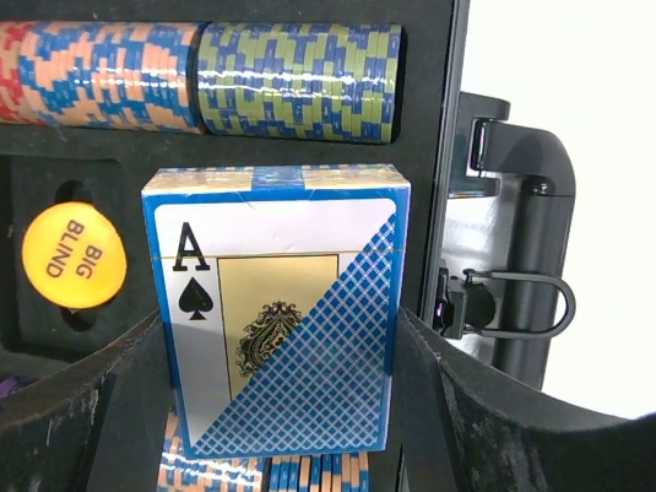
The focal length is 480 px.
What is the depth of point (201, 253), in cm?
12.2
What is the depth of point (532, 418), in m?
0.07
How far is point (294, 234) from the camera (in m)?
0.12
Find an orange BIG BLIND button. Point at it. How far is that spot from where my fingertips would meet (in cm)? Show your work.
Where the fingertips would meet: at (285, 319), depth ≈ 14.9 cm
Orange BIG BLIND button: at (74, 259), depth ≈ 22.0 cm
Forward = object depth - fingertip depth = 22.0 - 14.9 = 7.1 cm
Right of the fingertips ≈ -10.0 cm
Down from the fingertips ≈ -1.8 cm
Total distance = √(forward² + right² + down²) = √(7.1² + (-10.0)² + (-1.8)²) = 12.4 cm
